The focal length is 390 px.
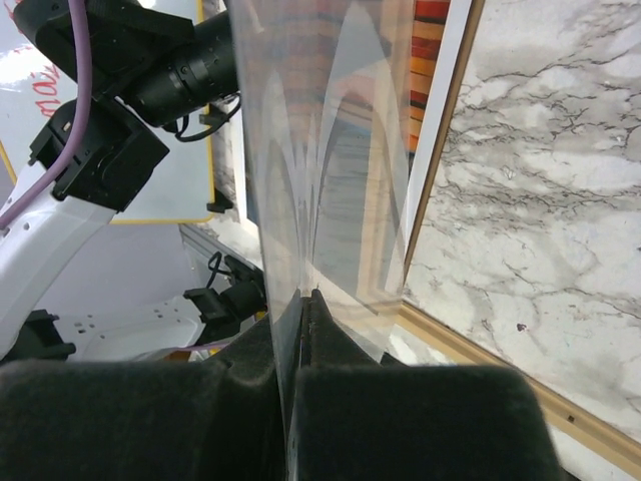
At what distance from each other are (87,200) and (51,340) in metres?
0.198

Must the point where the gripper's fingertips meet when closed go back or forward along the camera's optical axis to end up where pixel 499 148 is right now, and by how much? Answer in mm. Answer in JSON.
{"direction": "forward", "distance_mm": 149}

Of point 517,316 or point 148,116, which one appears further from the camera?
point 517,316

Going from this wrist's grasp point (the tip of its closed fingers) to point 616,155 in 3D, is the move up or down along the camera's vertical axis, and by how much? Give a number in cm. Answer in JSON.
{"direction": "up", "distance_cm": 7.5}

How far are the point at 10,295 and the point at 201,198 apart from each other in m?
0.338

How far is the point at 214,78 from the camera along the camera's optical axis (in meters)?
0.300

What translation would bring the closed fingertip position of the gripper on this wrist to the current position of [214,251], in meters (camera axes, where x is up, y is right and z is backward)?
(0.004, -0.216, -0.651)

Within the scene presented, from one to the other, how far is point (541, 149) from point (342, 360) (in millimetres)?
264

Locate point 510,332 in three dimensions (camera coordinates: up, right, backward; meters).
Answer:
(-0.082, 0.172, -0.360)

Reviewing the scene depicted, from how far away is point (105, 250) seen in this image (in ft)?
2.578

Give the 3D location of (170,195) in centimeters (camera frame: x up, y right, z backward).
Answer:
(7.5, -24.3, -62.1)

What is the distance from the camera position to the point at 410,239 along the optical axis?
401 mm

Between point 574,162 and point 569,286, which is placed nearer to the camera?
point 574,162

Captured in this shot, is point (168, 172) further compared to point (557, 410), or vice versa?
point (168, 172)

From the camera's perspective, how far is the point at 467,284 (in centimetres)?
37.3

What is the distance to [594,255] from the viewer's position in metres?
0.279

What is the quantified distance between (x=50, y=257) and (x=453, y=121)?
0.351m

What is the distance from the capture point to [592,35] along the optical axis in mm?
230

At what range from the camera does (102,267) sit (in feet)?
2.606

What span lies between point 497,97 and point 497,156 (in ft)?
0.143

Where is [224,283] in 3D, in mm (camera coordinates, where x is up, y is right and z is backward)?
(-78, -195, -776)

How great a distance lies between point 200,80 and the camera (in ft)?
0.983

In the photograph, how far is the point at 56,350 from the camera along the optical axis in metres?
0.407

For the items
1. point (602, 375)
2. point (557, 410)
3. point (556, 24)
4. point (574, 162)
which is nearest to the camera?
point (556, 24)

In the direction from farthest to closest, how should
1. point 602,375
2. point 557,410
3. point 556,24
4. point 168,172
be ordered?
point 168,172 > point 557,410 > point 602,375 > point 556,24

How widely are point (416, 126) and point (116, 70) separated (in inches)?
9.30

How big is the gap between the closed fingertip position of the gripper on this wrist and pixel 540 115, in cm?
22.2
